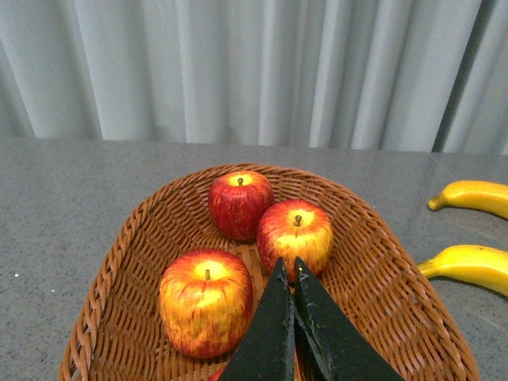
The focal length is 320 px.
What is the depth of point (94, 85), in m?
0.568
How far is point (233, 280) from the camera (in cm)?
21.8
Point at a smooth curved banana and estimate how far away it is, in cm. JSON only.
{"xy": [471, 263], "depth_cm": 30.9}
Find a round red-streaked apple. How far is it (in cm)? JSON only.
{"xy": [205, 290], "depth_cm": 20.7}
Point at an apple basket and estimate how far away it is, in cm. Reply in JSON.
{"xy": [371, 277], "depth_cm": 27.4}
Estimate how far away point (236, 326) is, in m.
0.214
